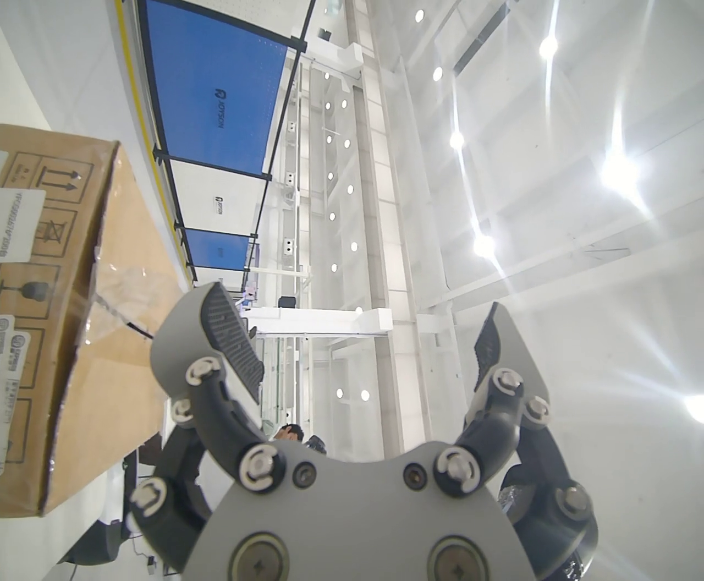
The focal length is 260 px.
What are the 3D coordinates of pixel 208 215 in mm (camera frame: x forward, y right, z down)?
(3519, -2077, -1013)

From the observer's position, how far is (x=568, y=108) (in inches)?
134.85

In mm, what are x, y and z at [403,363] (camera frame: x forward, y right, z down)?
(5665, 947, 1582)

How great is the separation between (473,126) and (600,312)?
3.72 m

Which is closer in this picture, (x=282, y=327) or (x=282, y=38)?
(x=282, y=38)

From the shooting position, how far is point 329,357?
293.80 inches

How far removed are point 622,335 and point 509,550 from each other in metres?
4.45

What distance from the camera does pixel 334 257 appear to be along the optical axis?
781.4 cm

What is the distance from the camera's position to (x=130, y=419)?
0.24 meters

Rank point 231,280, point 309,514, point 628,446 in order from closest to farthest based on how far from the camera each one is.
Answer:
1. point 309,514
2. point 628,446
3. point 231,280

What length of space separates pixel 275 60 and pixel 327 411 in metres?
7.27

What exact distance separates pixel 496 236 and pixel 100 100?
490.2 centimetres

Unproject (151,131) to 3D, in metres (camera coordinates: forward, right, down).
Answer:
(2.300, -1.933, -1.466)

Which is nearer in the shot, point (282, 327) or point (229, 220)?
point (229, 220)

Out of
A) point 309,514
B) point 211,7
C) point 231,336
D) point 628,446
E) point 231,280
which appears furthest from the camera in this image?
point 231,280

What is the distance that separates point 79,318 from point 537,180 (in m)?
4.95

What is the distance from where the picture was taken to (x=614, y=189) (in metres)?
3.13

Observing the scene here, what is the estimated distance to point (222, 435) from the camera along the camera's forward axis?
0.07 meters

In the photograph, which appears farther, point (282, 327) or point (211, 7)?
point (282, 327)

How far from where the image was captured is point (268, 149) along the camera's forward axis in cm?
262.8

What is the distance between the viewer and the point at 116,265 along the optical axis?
0.648 feet

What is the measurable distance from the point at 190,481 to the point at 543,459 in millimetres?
99

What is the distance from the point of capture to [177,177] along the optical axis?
112.60 inches
